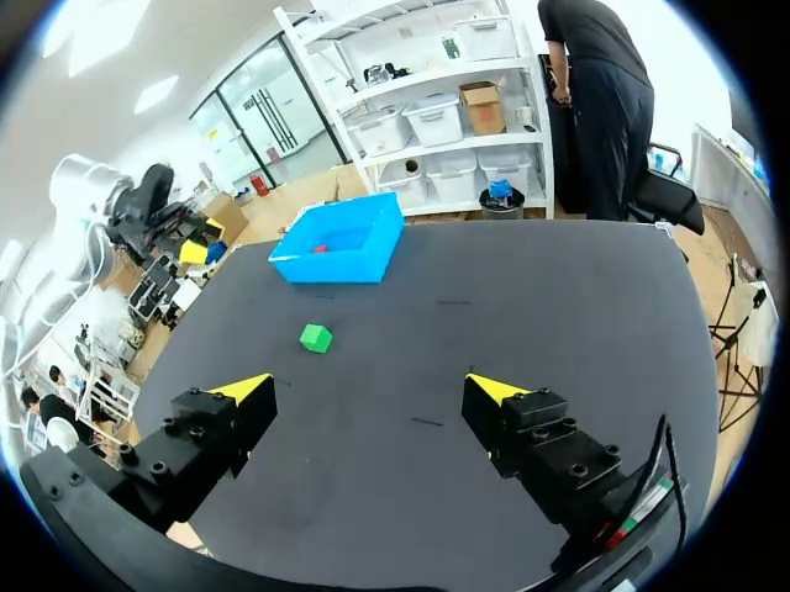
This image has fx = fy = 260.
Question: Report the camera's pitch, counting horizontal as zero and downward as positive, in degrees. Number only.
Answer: 45

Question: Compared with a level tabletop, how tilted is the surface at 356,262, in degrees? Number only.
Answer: 88

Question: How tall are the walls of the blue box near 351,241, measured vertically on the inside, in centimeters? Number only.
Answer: 7.1

